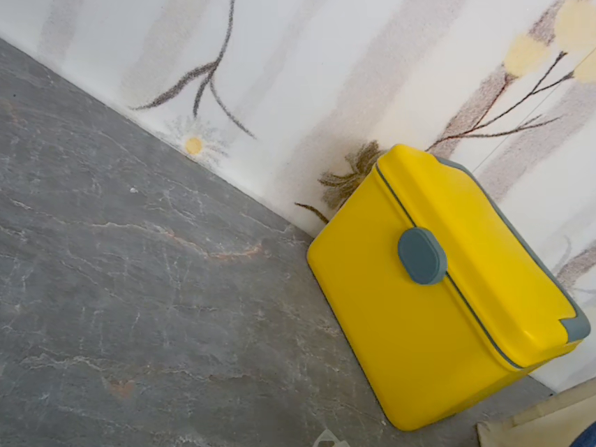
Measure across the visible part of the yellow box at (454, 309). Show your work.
Real span ≈ 20.3 cm
Edge pixels: (375, 166), (498, 388)
Apparent span = √((498 − 375)² + (388 − 166)²) = 254 px
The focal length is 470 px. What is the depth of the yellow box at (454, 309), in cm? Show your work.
Depth = focal length × real span / apparent span = 470 × 20.3 / 254 = 37.6 cm
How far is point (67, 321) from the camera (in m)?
0.303
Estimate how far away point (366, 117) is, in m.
0.508
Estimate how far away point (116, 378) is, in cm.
30.0
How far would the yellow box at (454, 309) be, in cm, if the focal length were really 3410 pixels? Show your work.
Depth = focal length × real span / apparent span = 3410 × 20.3 / 254 = 272.5 cm
